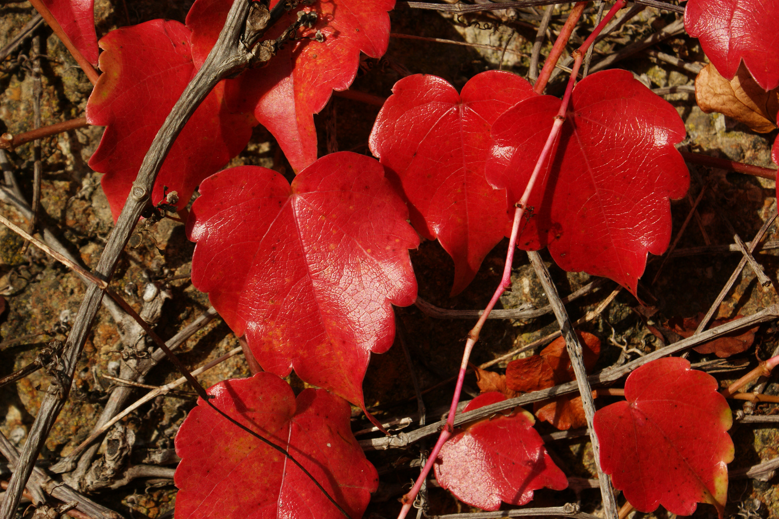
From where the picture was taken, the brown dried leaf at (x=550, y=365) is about 22.7 cm away.
